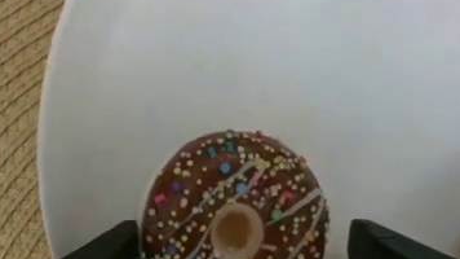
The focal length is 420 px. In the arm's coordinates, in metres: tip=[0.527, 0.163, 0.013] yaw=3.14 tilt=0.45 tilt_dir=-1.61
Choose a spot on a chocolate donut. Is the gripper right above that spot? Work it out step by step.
Chocolate donut: pixel (237, 228)
Spot straight below the gripper: (256, 245)
Offset right in the picture ≈ -0.006 m
Offset up in the picture ≈ 0.005 m
Picture right, in the arm's axes = (cos(yaw), sin(yaw)) = (cos(3.14), sin(3.14)) = (-1.000, 0.002)
Picture up, in the arm's axes = (-sin(yaw), cos(yaw)) = (-0.002, -1.000)
Move = offset right · picture right + offset up · picture up = -0.006 · (-1.000, 0.002) + 0.005 · (-0.002, -1.000) = (0.006, -0.005) m
New position = tip + move = (0.527, 0.163) + (0.006, -0.005) = (0.533, 0.158) m
Distance to move = √(0.006² + (-0.005)²) = 0.008 m
Lined up (within 0.02 m)? 0.008 < 0.02, so yes
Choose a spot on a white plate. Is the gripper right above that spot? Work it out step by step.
White plate: pixel (346, 45)
Spot straight below the gripper: (256, 245)
Offset right in the picture ≈ 0.029 m
Offset up in the picture ≈ 0.058 m
Picture right, in the arm's axes = (cos(yaw), sin(yaw)) = (cos(3.14), sin(3.14)) = (-1.000, 0.002)
Picture up, in the arm's axes = (-sin(yaw), cos(yaw)) = (-0.002, -1.000)
Move = offset right · picture right + offset up · picture up = 0.029 · (-1.000, 0.002) + 0.058 · (-0.002, -1.000) = (-0.029, -0.058) m
New position = tip + move = (0.527, 0.163) + (-0.029, -0.058) = (0.498, 0.105) m
Distance to move = √((-0.029)² + (-0.058)²) = 0.065 m
Lined up (within 0.02 m)? 0.065 ≥ 0.02, so no
